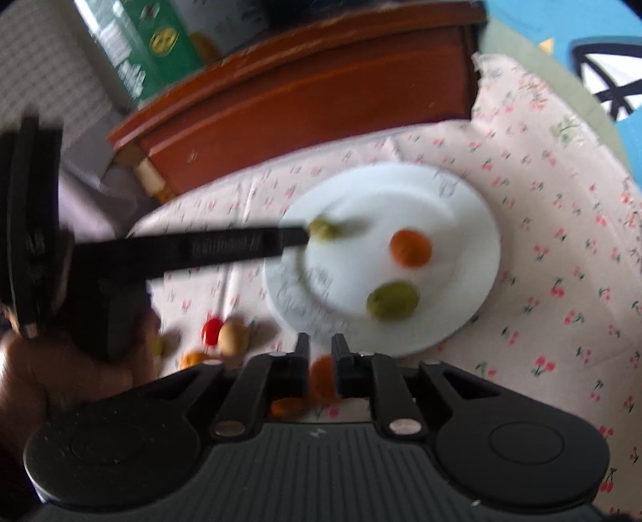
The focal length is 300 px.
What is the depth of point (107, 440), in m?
0.04
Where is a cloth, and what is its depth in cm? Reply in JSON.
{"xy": [556, 332], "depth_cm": 15.8}
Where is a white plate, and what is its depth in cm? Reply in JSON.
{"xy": [319, 285], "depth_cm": 25.1}
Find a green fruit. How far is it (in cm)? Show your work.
Location: (393, 301)
Opposite edges: (366, 300), (419, 300)
Span in pixels = 419 - 366 = 53 px
True span ≈ 3.6 cm
Depth = focal length × true span / span in pixels = 300 × 3.6 / 53 = 20.4 cm
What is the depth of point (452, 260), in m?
0.22
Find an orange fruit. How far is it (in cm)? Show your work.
Location: (411, 249)
Opposite edges: (391, 239), (430, 259)
Span in pixels = √((430 - 391)² + (259 - 239)²) = 44 px
True span ≈ 3.4 cm
Depth = focal length × true span / span in pixels = 300 × 3.4 / 44 = 23.2 cm
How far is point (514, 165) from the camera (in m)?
0.25
